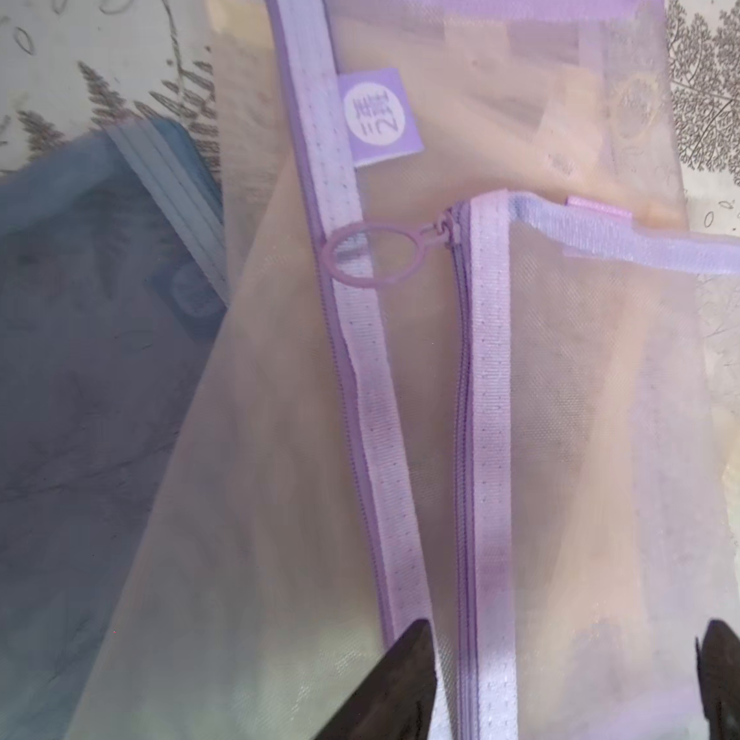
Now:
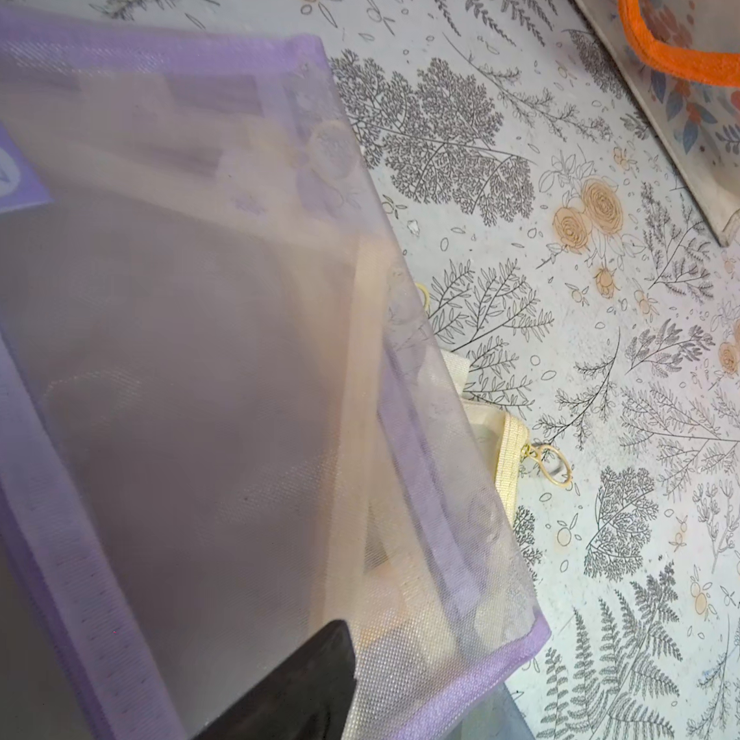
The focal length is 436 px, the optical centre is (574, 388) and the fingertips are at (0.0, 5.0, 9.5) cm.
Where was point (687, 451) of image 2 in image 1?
out of view
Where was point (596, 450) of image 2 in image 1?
out of view
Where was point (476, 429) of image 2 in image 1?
[712, 434]
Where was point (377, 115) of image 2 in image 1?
[670, 65]
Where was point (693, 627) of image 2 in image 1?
out of view
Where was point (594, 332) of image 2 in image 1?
out of view
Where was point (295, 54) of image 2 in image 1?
out of view
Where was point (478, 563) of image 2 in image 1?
[682, 577]
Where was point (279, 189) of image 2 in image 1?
[586, 147]
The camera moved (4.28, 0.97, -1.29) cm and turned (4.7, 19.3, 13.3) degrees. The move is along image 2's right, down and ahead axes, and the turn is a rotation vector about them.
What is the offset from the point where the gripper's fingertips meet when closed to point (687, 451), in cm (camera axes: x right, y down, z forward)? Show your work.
Same point in image 1: out of view, so can't triangulate
Depth: about 31.0 cm
Right of the camera: about 8.1 cm
Down from the camera: about 4.2 cm
From the fingertips = (right, down, depth) - fingertips = (8.1, 4.2, 31.0) - (0.0, 5.0, 9.5) = (8.1, -0.8, 21.5) cm
If I closed now, would that point be between the fingertips? no
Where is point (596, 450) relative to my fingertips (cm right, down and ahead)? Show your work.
Same point in image 1: out of view, so can't triangulate
Depth: about 25.6 cm
Right of the camera: about 1.3 cm
Down from the camera: about 3.4 cm
From the fingertips = (right, down, depth) - fingertips = (1.3, 3.4, 25.6) - (0.0, 5.0, 9.5) = (1.3, -1.6, 16.1) cm
If I closed now, would that point be between the fingertips? no
